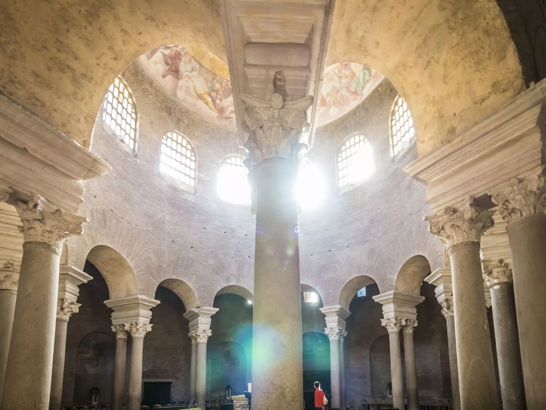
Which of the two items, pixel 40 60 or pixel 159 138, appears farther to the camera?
pixel 159 138

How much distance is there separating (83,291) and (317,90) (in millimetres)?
15571

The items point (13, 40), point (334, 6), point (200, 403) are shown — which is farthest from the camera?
point (200, 403)

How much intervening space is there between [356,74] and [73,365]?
49.5 ft

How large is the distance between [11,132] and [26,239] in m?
1.51

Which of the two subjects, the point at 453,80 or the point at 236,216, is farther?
the point at 236,216

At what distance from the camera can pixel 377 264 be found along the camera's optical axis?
57.1ft

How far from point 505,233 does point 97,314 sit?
15.1 metres

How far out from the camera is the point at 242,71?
6001 millimetres

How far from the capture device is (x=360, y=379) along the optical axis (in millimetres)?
21584

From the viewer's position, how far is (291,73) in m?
5.96

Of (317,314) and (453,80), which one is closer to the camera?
(453,80)

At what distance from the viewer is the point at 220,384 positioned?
2229cm

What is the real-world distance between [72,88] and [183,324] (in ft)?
50.6

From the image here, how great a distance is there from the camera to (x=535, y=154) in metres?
6.72

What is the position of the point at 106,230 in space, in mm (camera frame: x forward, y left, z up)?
(14725, 4832, -748)

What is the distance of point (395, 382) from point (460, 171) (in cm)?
1019

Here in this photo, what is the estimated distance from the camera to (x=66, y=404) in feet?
55.4

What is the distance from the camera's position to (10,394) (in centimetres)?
633

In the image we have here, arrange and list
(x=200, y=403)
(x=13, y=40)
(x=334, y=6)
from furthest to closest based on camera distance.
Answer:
(x=200, y=403) → (x=13, y=40) → (x=334, y=6)

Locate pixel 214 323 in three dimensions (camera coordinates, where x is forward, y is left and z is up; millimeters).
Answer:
(22938, 2646, -5349)

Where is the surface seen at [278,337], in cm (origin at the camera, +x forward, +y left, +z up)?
(492, -5, -128)

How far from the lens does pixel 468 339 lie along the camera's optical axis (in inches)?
278
